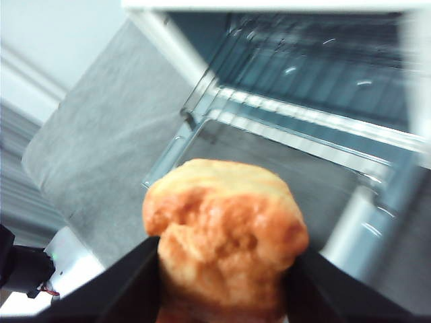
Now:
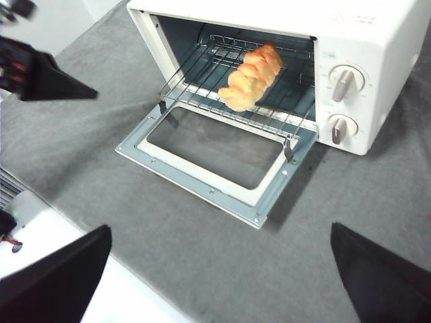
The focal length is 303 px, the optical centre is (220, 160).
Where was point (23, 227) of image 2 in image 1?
[60, 273]
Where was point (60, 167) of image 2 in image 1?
[95, 199]
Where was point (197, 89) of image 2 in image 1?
[233, 92]
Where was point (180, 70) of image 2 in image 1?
[209, 71]
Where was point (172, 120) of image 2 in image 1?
[206, 135]
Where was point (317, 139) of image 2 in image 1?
[420, 162]
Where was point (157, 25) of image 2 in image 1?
[167, 21]
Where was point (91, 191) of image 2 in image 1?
[124, 231]
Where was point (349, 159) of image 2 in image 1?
out of view
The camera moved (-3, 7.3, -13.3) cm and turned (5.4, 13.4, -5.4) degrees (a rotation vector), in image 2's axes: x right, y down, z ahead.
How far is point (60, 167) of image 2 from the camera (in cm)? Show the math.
In image 1: (95, 199)
Lens distortion: small
With the camera's turn undone = (95, 199) rotated by (-5.4, -13.4, 5.4) degrees = (-7, 219)
Disparity in x = -7 - 60 = -67 px
Pixels from centre = -7 - 220 = -227 px
Depth = (focal length · move right - pixels from centre · move ahead) / disparity = (303 · (-3) - (-227) · (-13.3)) / (-67) = (-909 - 3019.1) / (-67) = -3928.1 / (-67) = 58.6 cm
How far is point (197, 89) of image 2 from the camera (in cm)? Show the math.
In image 1: (233, 92)
Lens distortion: small
With the camera's turn undone = (233, 92) rotated by (-5.4, -13.4, 5.4) degrees = (167, 119)
Disparity in x = 167 - 197 = -30 px
Pixels from centre = 167 - 220 = -53 px
Depth = (focal length · move right - pixels from centre · move ahead) / disparity = (303 · (-3) - (-53) · (-13.3)) / (-30) = (-909 - 704.9) / (-30) = -1613.9 / (-30) = 53.8 cm
